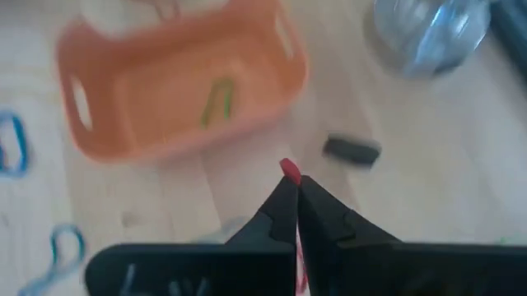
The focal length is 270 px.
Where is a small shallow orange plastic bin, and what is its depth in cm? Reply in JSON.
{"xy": [146, 74], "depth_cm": 31.4}
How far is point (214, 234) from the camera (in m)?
0.269
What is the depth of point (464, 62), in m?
0.341
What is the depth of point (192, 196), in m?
0.279
